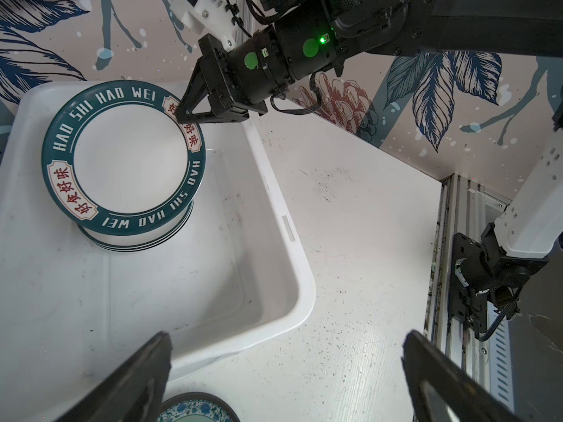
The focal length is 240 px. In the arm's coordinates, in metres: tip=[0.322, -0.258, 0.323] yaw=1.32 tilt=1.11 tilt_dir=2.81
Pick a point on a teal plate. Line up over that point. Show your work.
Teal plate: at (190, 406)
Where the gripper would land: (246, 380)
Error right in the picture ≈ -0.070 m
Error up in the picture ≈ -0.025 m
Picture right, in the arm's axes = (cos(yaw), sin(yaw)) = (cos(1.32), sin(1.32)) = (0.248, 0.969)
Picture up, in the arm's axes = (-sin(yaw), cos(yaw)) = (-0.969, 0.248)
Move = error right * picture right + error up * picture up = -0.070 * (0.248, 0.969) + (-0.025) * (-0.969, 0.248) = (0.007, -0.074) m
Target = tip + move = (0.322, -0.258) + (0.007, -0.074) = (0.329, -0.332) m
Length of the move = sqrt(0.007^2 + (-0.074)^2) = 0.074 m
Lined up already (within 0.02 m)? 0.074 >= 0.02, so no
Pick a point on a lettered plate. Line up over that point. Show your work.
Lettered plate: at (124, 161)
Where the gripper would land: (246, 380)
Error right in the picture ≈ -0.177 m
Error up in the picture ≈ 0.202 m
Picture right, in the arm's axes = (cos(yaw), sin(yaw)) = (cos(1.32), sin(1.32)) = (0.248, 0.969)
Picture up, in the arm's axes = (-sin(yaw), cos(yaw)) = (-0.969, 0.248)
Move = error right * picture right + error up * picture up = -0.177 * (0.248, 0.969) + 0.202 * (-0.969, 0.248) = (-0.240, -0.121) m
Target = tip + move = (0.322, -0.258) + (-0.240, -0.121) = (0.082, -0.379) m
Length of the move = sqrt((-0.240)^2 + (-0.121)^2) = 0.269 m
Lined up already (within 0.02 m)? 0.269 >= 0.02, so no
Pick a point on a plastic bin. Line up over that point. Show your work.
Plastic bin: at (66, 304)
Where the gripper would land: (246, 380)
Error right in the picture ≈ -0.263 m
Error up in the picture ≈ 0.084 m
Picture right, in the arm's axes = (cos(yaw), sin(yaw)) = (cos(1.32), sin(1.32)) = (0.248, 0.969)
Picture up, in the arm's axes = (-sin(yaw), cos(yaw)) = (-0.969, 0.248)
Move = error right * picture right + error up * picture up = -0.263 * (0.248, 0.969) + 0.084 * (-0.969, 0.248) = (-0.147, -0.234) m
Target = tip + move = (0.322, -0.258) + (-0.147, -0.234) = (0.175, -0.492) m
Length of the move = sqrt((-0.147)^2 + (-0.234)^2) = 0.276 m
Lined up already (within 0.02 m)? 0.276 >= 0.02, so no
